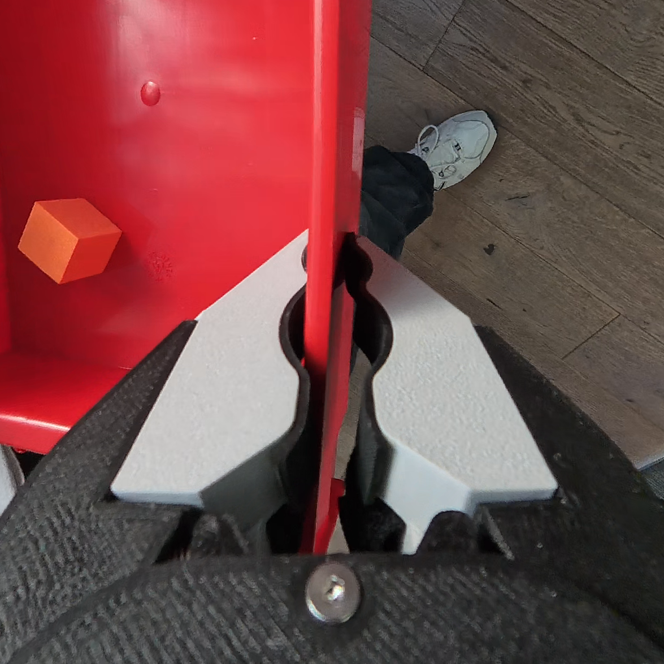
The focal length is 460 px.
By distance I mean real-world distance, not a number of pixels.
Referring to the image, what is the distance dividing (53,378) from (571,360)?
1065mm

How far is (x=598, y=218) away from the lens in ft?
2.758

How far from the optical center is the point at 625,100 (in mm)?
713

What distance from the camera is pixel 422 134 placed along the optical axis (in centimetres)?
86.1

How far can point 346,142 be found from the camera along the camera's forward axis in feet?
0.324

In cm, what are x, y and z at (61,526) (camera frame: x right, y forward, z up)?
(-3.5, 6.5, -2.5)

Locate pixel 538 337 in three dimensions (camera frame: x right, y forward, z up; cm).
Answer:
(47.8, 104.1, -0.2)

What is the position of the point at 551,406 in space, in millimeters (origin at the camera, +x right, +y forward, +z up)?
(38, 78, -12)

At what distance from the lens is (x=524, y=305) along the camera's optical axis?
1.007 meters

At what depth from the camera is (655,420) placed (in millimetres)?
1044

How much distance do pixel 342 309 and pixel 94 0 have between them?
179mm

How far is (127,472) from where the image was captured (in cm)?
7.1

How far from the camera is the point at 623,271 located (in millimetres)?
881

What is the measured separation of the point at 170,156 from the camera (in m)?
0.193
